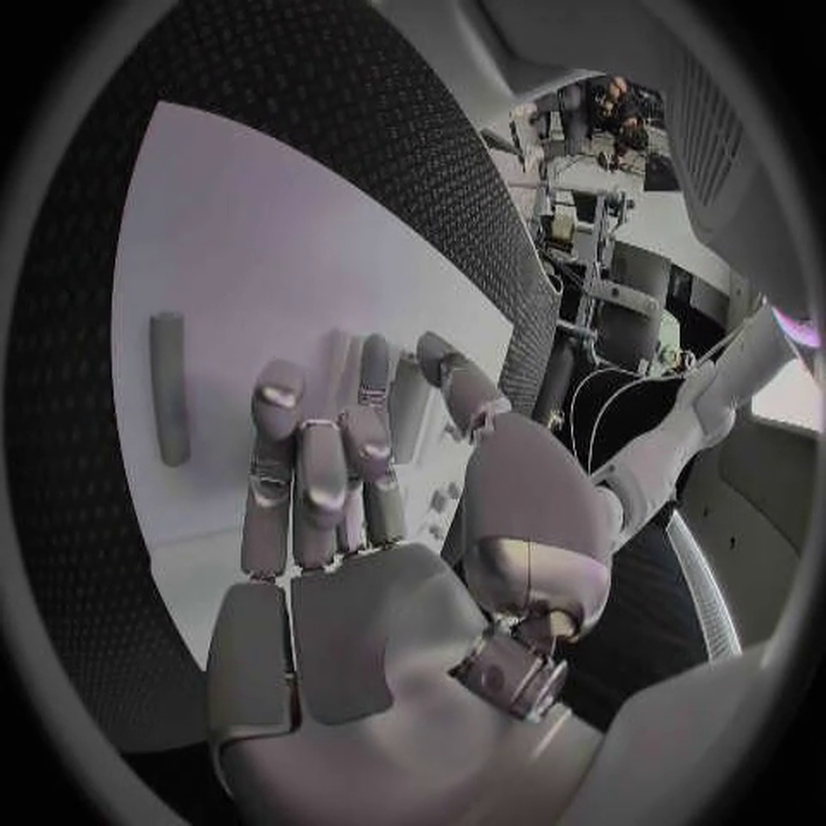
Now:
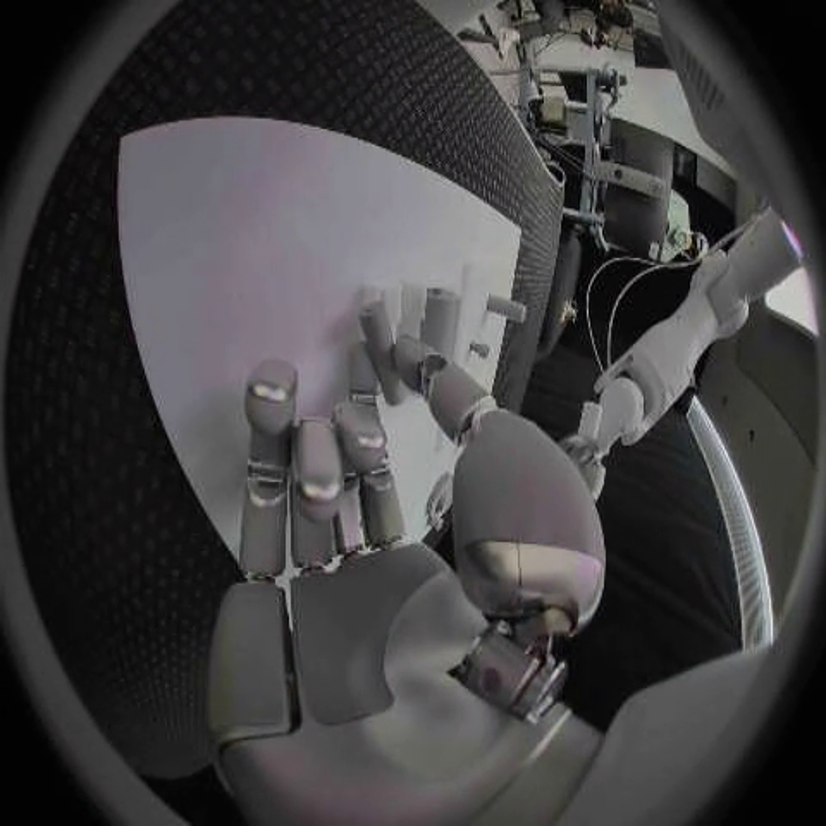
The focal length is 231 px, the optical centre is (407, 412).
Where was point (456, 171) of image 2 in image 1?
[454, 251]
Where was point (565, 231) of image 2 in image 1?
[558, 342]
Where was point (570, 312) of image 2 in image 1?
[556, 420]
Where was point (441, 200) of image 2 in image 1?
[436, 276]
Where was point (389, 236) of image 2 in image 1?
[378, 293]
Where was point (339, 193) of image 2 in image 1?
[337, 237]
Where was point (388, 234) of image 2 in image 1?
[376, 291]
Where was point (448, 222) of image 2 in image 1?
[439, 299]
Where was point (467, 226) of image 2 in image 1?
[458, 308]
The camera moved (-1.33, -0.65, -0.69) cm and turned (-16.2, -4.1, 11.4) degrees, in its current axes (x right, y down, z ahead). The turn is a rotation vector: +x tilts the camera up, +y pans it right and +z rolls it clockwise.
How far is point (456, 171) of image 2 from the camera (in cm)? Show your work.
Match in image 1: (454, 251)
Lens distortion: too large to triangulate
Depth ≈ 14.6 cm
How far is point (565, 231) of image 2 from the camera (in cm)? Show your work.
Match in image 1: (558, 342)
Lens distortion: too large to triangulate
Depth ≈ 84.4 cm
